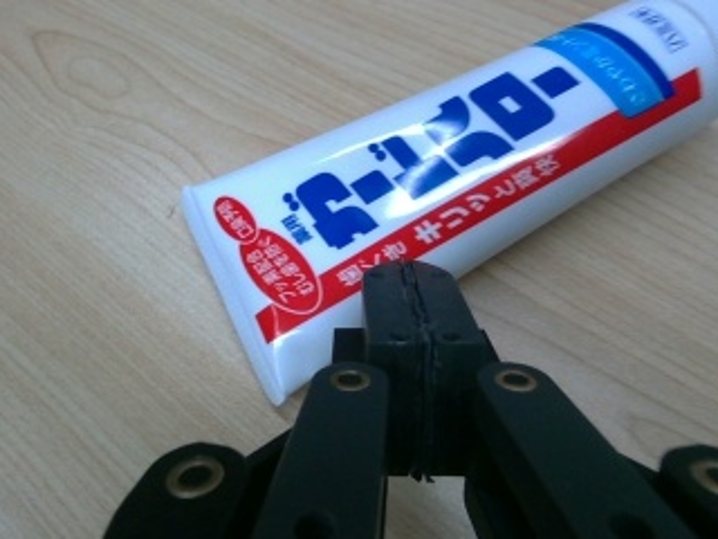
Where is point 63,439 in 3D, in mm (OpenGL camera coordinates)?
(-69, -40, -114)

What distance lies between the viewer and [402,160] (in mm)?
114

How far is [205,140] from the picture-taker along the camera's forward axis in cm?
14.8

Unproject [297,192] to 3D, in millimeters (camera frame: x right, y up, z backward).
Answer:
(-15, 19, -117)

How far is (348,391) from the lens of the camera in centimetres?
6.7

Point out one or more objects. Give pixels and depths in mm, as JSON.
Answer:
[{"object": "toothpaste tube", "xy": [472, 169], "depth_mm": 111}]

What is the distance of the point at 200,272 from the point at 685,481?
112mm

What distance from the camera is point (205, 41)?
0.164 m

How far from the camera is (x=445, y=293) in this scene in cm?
8.4

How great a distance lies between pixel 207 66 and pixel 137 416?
11.1 centimetres

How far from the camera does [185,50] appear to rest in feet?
0.532

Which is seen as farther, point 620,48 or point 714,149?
point 714,149

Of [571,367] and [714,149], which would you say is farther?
[714,149]

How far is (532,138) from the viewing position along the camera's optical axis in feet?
0.361

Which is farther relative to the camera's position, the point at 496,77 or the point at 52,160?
the point at 52,160

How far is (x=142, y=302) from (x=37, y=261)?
0.033 m

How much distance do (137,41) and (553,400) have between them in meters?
0.170

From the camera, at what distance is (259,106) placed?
0.501 ft
